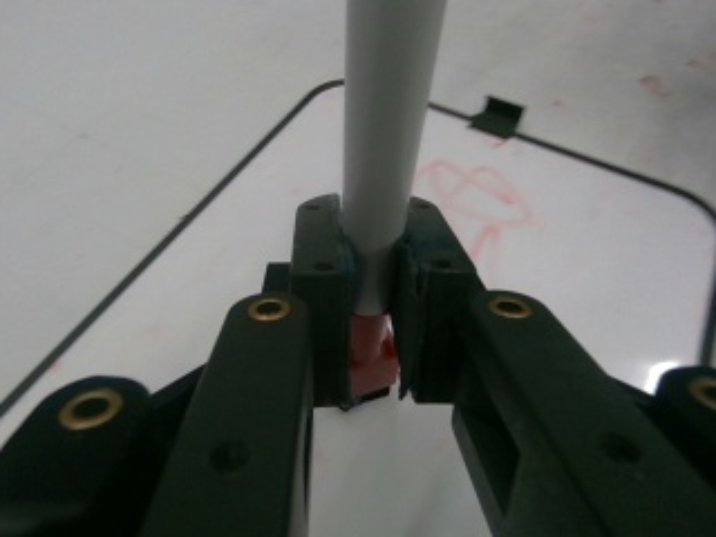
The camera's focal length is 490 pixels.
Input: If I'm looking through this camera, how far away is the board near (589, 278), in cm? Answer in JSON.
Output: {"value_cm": 15.5}
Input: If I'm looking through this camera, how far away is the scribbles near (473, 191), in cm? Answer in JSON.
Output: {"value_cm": 17.5}
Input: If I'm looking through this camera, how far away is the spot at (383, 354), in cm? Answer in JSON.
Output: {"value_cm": 11.1}
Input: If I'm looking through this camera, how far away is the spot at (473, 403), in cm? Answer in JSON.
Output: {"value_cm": 8.1}
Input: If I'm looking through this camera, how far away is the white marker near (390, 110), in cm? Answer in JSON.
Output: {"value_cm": 7.3}
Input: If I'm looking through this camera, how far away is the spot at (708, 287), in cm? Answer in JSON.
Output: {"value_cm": 15.5}
